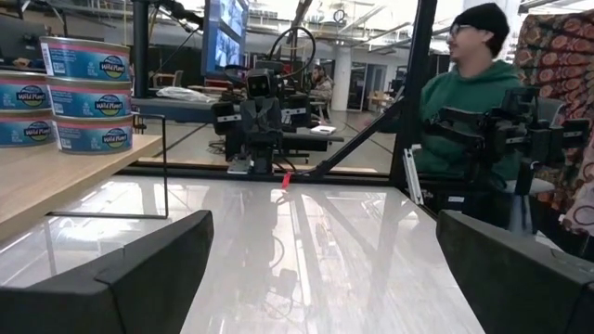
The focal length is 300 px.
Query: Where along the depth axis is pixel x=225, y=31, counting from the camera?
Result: 113.6 cm
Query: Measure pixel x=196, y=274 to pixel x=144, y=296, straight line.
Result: 2.6 cm
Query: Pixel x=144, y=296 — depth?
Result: 6.7 cm
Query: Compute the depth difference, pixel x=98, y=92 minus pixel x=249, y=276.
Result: -5.8 cm
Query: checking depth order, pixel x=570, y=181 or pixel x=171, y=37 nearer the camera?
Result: Pixel x=570, y=181
